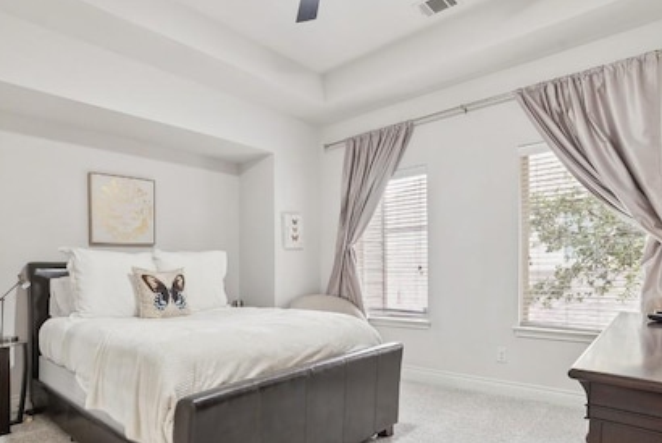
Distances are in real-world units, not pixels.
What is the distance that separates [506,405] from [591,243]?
1.33m

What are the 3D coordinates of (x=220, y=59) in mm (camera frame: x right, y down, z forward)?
(-870, -1246, 3397)

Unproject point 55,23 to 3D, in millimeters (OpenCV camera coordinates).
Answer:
(-1799, -1287, 2745)

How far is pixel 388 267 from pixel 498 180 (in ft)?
4.24

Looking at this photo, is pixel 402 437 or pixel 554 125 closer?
pixel 402 437

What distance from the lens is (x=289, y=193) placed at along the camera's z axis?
4.64 metres

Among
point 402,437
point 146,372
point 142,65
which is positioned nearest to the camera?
point 146,372

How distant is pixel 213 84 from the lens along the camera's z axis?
3.81 metres

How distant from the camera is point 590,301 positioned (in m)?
3.42

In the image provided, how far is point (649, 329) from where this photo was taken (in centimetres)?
173

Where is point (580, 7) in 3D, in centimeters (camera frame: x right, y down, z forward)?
(154, -134, 308)

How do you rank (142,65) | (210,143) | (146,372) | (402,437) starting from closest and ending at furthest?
1. (146,372)
2. (402,437)
3. (142,65)
4. (210,143)

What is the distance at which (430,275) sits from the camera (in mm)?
4100

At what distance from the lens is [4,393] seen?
2.49 metres

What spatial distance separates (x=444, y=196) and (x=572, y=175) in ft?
3.15

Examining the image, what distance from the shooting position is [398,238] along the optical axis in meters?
4.39

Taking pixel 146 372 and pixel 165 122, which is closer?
pixel 146 372

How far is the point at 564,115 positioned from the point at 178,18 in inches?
112

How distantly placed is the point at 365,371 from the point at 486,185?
6.66 ft

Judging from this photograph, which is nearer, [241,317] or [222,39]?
[241,317]

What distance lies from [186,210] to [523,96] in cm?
308

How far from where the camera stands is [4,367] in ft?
8.19

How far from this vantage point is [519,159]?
371 centimetres
